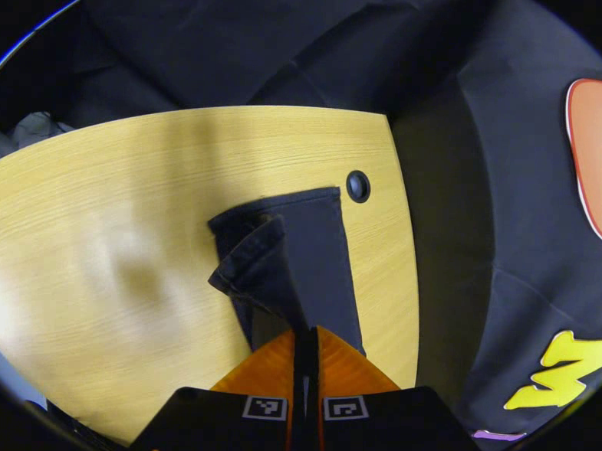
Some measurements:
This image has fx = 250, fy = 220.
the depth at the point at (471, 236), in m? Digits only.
0.313
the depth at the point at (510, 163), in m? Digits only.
0.227
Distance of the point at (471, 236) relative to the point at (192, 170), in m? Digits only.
0.389
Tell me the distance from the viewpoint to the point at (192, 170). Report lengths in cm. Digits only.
21.8
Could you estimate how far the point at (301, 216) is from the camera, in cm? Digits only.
28.4
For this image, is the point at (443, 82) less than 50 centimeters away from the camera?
yes
